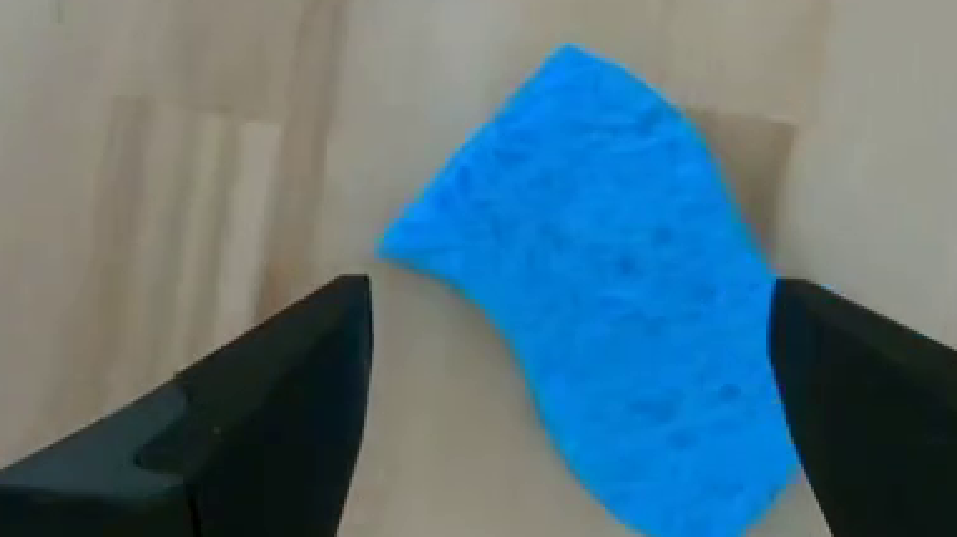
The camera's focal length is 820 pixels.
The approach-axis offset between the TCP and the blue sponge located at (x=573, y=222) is 7.3 cm.
